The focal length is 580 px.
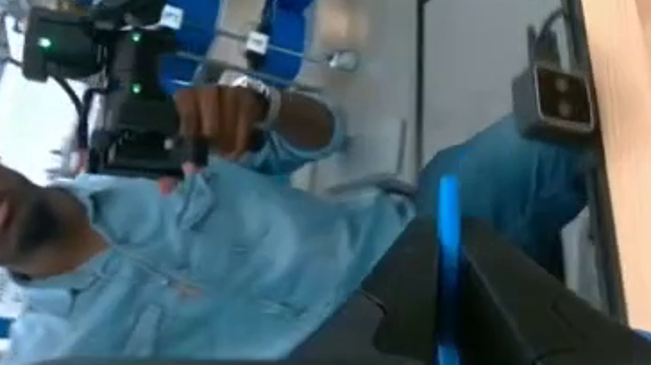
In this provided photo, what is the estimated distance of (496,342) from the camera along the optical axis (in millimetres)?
70

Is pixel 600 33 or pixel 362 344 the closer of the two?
pixel 362 344

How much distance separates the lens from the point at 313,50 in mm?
3097

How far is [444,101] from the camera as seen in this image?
223.4cm

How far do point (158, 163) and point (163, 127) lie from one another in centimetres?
3.9

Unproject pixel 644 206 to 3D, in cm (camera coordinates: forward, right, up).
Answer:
(32.2, 18.5, -1.4)

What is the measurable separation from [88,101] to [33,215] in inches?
7.68

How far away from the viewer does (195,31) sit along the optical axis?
2.807m

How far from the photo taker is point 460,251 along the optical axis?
3.48 inches

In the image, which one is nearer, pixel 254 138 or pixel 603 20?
pixel 603 20

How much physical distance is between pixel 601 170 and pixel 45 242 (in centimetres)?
64.6

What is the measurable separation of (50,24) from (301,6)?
269.0cm

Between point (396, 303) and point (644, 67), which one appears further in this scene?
point (644, 67)

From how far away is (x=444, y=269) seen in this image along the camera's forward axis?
8.8cm

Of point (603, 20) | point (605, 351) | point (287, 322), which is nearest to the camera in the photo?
point (605, 351)

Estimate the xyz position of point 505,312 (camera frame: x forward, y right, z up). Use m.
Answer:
(0.067, 0.021, -0.015)

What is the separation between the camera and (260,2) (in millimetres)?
3155

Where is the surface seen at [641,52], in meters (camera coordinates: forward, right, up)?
(0.338, 0.196, 0.080)

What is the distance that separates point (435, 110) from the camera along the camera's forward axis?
228.3 centimetres

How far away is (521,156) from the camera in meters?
0.708

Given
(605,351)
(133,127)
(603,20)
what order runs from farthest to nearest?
(133,127)
(603,20)
(605,351)

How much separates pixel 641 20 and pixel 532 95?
83 mm

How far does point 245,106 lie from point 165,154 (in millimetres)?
106
